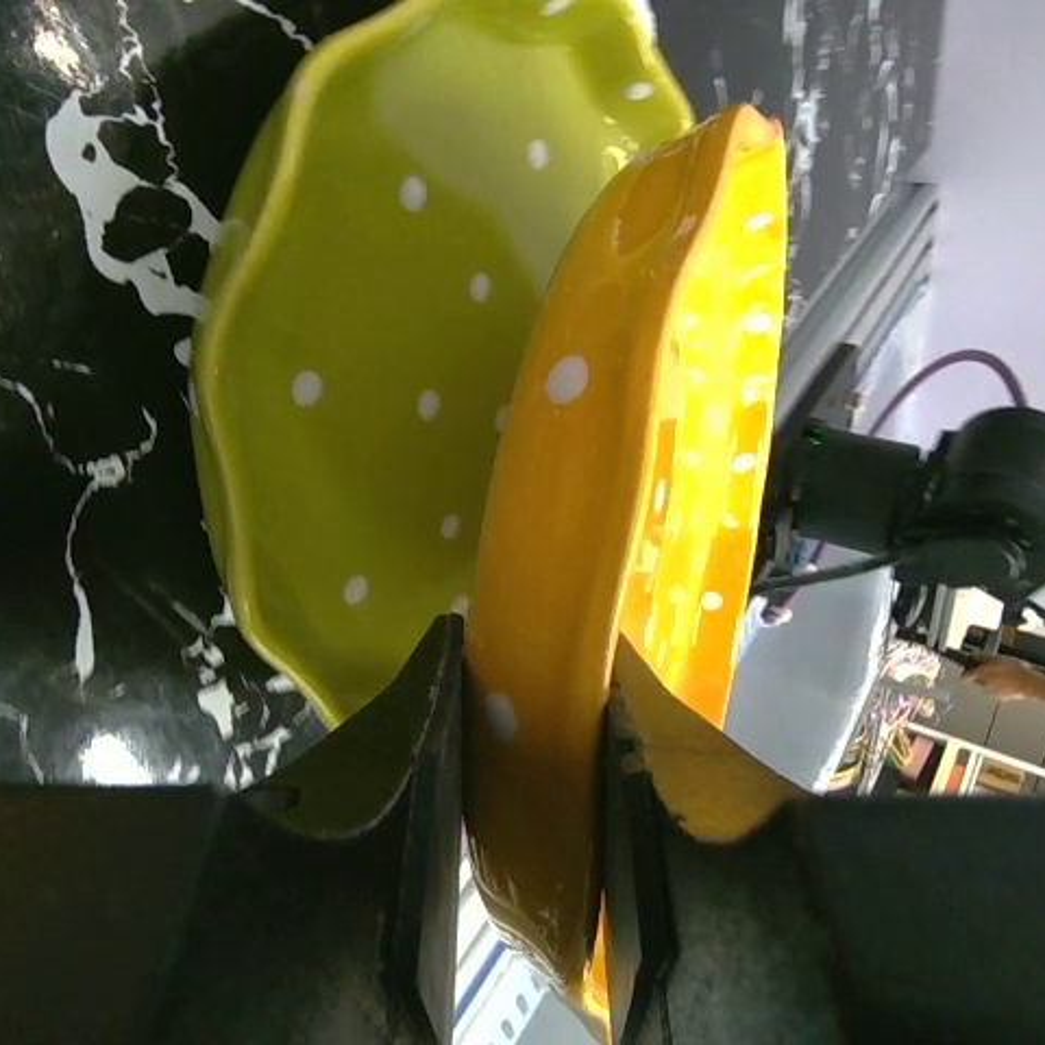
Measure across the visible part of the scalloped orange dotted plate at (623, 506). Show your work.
True size ≈ 12.3 cm
Edge pixels: (554, 974), (676, 142)
Apparent size = sqrt((676 - 554)^2 + (974 - 142)^2) = 841 px
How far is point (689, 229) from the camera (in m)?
0.118
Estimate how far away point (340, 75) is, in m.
0.144
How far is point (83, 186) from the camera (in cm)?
13.4
